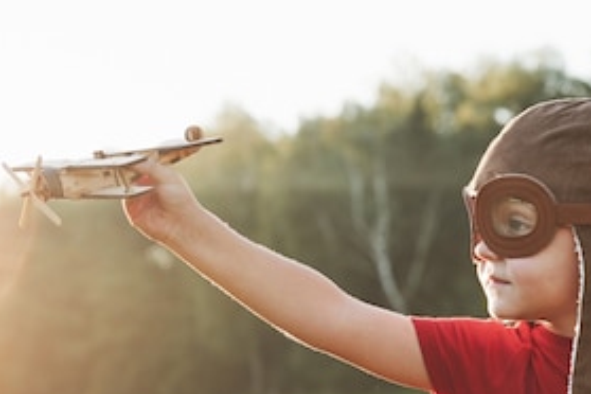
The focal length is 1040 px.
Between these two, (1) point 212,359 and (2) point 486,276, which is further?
(1) point 212,359

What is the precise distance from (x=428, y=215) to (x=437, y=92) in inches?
620

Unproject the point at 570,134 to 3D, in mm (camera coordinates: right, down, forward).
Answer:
(648, -148, 2420)

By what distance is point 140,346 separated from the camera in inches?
3076

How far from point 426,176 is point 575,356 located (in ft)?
201

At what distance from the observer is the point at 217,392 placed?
246 ft

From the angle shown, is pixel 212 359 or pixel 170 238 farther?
pixel 212 359

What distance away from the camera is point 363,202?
65.2m

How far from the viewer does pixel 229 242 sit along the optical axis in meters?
2.71

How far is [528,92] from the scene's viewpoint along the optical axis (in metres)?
75.9

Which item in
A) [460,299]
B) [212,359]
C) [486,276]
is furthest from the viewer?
[212,359]

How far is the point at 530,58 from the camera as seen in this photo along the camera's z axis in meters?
78.3

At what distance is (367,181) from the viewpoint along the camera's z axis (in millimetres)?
65662

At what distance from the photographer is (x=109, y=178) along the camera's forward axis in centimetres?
247

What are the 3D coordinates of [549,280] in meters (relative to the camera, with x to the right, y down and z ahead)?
(0.61, 0.20, 2.46)

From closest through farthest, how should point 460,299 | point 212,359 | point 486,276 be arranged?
point 486,276
point 460,299
point 212,359

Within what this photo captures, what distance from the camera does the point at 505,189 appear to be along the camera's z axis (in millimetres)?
2427

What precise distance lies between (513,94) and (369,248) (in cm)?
1921

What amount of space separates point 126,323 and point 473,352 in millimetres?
77547

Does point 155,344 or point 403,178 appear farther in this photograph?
point 155,344

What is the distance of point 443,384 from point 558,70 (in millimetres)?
78332

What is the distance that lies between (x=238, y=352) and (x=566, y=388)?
6757 centimetres

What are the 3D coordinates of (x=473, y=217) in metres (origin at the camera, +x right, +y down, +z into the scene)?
(0.43, 0.05, 2.52)
